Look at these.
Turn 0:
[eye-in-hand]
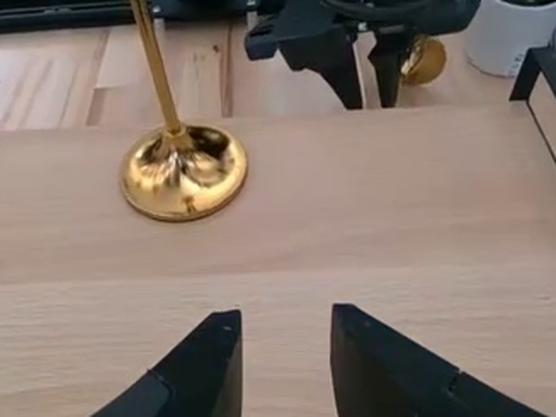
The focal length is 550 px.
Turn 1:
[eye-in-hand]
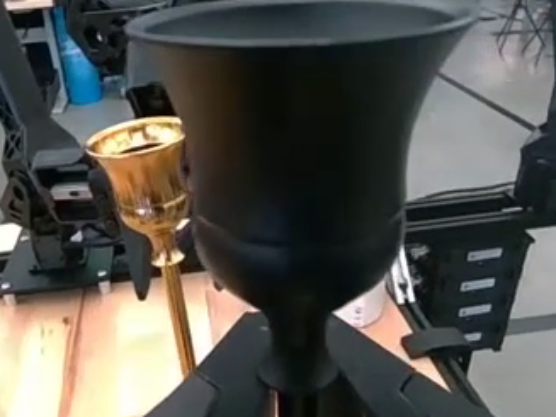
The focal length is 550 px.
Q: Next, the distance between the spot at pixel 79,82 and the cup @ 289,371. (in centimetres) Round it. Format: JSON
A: {"result_cm": 398}
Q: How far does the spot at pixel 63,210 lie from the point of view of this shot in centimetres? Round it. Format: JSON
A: {"result_cm": 57}
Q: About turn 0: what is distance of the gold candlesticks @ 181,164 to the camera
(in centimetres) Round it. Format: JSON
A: {"result_cm": 28}
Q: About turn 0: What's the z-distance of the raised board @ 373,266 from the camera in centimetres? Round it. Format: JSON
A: {"result_cm": 25}
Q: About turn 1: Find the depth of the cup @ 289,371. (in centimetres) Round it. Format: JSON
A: {"result_cm": 8}
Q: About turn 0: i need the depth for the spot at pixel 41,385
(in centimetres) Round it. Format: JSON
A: {"result_cm": 22}
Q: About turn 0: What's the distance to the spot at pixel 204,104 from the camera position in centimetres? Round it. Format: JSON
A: {"result_cm": 55}
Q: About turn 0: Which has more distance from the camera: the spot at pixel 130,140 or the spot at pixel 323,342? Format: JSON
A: {"result": "spot at pixel 130,140"}
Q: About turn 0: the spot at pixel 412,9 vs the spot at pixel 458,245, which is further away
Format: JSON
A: {"result": "spot at pixel 412,9"}
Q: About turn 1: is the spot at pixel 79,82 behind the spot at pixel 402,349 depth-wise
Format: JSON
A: {"result": true}
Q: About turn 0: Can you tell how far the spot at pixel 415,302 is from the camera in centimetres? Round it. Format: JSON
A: {"result_cm": 24}
